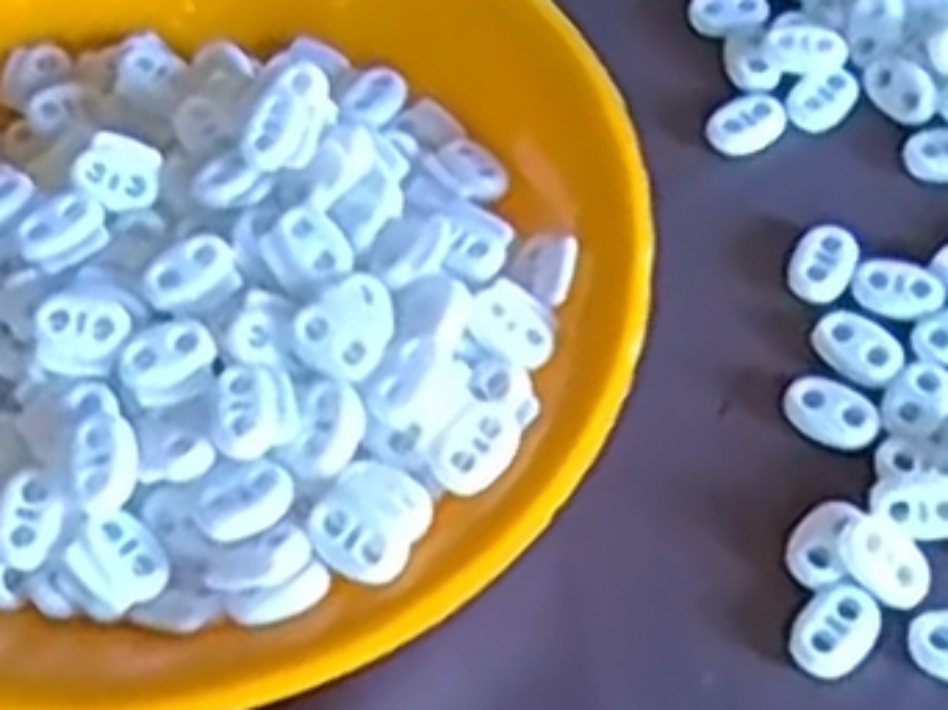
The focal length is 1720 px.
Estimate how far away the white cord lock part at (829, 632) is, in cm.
37.7
